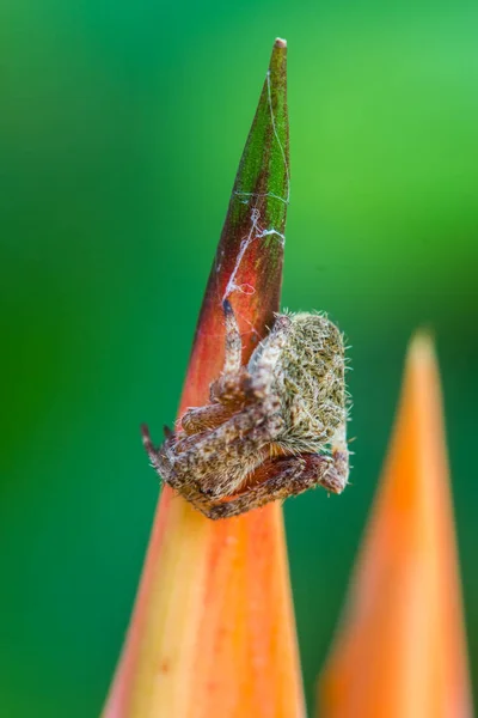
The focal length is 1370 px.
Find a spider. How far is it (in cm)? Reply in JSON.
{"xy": [264, 423], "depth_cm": 6.6}
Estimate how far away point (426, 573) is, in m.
0.068
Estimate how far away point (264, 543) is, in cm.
5.9
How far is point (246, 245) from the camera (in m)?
0.056
